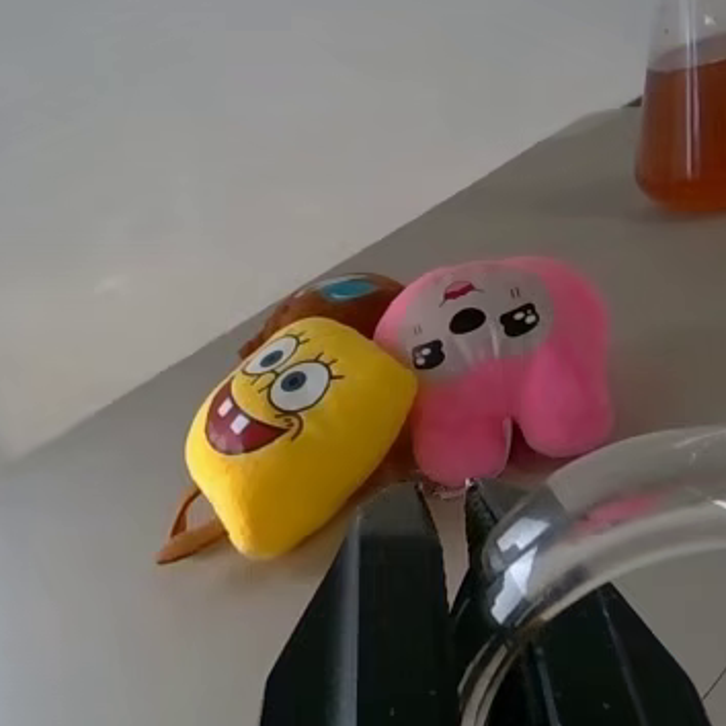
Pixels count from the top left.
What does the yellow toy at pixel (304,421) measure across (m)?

0.067 metres.

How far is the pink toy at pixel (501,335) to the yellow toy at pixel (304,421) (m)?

0.077 metres.

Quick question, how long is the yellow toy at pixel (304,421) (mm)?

114 millimetres.

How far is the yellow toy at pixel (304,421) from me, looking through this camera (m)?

0.286 metres.

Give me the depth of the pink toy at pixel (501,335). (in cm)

29.3 centimetres.

